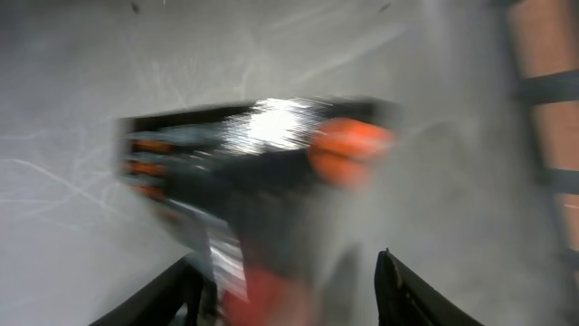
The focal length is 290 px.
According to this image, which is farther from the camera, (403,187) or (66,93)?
(403,187)

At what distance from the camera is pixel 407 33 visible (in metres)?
0.111

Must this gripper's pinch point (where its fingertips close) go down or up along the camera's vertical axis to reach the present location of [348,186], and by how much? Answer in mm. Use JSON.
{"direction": "up", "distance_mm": 25}

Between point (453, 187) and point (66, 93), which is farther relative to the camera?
point (453, 187)

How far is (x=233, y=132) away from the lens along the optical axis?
0.099 m

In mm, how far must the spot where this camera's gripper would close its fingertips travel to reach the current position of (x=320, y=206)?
26

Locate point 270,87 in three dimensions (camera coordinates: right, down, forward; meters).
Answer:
(-0.007, -0.027, 0.104)

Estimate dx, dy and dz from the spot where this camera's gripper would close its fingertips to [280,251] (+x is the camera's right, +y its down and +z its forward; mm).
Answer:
(-2, -2, 12)

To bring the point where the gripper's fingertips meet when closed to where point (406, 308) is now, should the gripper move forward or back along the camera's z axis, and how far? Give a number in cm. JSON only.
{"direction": "back", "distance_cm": 2.5}

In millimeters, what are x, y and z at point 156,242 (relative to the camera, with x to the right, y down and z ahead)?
(-47, 28, 103)

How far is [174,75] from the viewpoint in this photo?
0.097 m

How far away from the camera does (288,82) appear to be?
0.344 feet

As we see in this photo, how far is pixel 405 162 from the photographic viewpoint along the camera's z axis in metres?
0.117

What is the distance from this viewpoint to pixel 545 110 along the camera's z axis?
118mm

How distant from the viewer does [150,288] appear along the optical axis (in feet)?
0.229

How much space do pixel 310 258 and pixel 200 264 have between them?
40mm

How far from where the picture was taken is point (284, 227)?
0.107 m

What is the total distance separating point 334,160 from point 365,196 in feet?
0.067

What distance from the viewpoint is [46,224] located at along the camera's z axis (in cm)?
9.5

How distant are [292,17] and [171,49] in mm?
43

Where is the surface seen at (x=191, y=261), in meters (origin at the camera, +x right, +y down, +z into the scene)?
(-0.029, 0.029, 0.087)

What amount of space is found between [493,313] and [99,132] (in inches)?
6.98

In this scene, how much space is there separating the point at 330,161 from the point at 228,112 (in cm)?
4.0

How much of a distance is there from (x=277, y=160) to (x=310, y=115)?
0.020 metres
